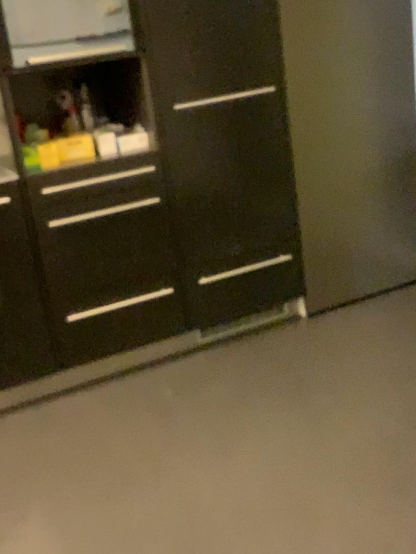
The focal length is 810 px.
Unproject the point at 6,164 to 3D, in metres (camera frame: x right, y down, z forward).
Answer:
(-0.83, -0.46, 3.30)

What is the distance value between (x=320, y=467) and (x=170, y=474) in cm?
48

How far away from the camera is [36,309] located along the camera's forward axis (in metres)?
3.06

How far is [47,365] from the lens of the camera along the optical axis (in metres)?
3.15

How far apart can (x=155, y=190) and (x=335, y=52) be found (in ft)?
3.20

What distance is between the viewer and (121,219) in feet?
10.2

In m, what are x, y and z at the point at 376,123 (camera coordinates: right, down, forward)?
(0.75, -0.68, 3.56)

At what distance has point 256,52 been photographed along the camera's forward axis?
3211 millimetres

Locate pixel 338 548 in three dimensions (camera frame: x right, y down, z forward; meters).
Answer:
(0.35, 0.72, 2.16)

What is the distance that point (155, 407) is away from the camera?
307 centimetres

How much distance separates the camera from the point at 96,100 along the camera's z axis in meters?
3.36

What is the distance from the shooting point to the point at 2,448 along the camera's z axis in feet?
9.53

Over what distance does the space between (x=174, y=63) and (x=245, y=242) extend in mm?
805

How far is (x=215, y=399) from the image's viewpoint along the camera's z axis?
307 cm

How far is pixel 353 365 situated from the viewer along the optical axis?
3.19 meters
